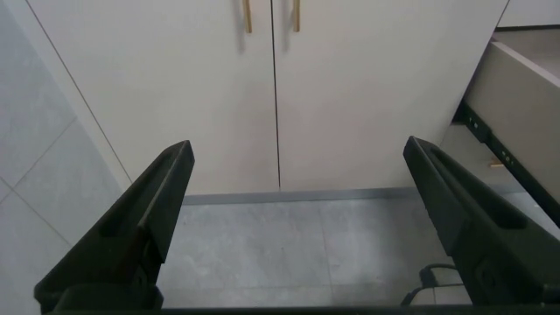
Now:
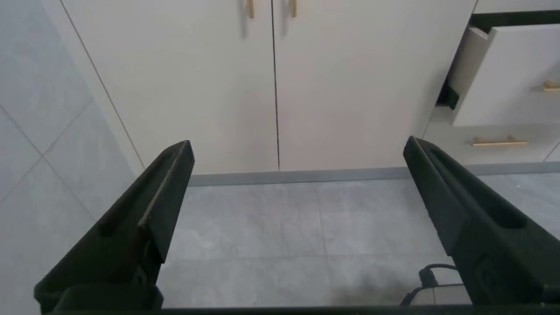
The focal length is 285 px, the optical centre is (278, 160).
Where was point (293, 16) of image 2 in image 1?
[296, 30]
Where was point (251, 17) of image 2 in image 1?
[249, 33]
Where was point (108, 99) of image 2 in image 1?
[92, 118]
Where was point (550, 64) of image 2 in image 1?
out of view
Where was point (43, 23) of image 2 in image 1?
[13, 38]
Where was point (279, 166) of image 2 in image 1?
[280, 185]
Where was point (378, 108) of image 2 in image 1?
[388, 128]
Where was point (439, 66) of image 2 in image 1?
[457, 83]
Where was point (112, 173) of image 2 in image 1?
[98, 198]
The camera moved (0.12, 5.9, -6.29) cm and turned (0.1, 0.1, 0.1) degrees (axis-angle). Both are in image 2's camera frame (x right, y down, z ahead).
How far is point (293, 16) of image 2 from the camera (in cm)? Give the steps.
Match in image 1: (296, 30)
Lens distortion: small
With the camera's turn undone = (296, 30) rotated by (-0.1, -0.1, -0.1) degrees = (295, 31)
Parallax in y = 31 − 16 = 15 px
Pixels from centre = 31 − 160 = -129 px
Depth = (focal length × move down − pixels from centre × move ahead) / parallax = (285 × 5.9 − (-129) × (-6.29)) / 15 = (1681.5 − 811.41) / 15 = 870.09 / 15 = 58.0 cm
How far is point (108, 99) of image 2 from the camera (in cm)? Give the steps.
Match in image 1: (92, 118)
Lens distortion: small
With the camera's turn undone = (92, 118) rotated by (-0.1, -0.1, -0.1) degrees = (91, 119)
Parallax in y = 119 − 99 = 20 px
Pixels from centre = 119 − 160 = -41 px
Depth = (focal length × move down − pixels from centre × move ahead) / parallax = (285 × 5.9 − (-41) × (-6.29)) / 20 = (1681.5 − 257.89) / 20 = 1423.61 / 20 = 71.2 cm
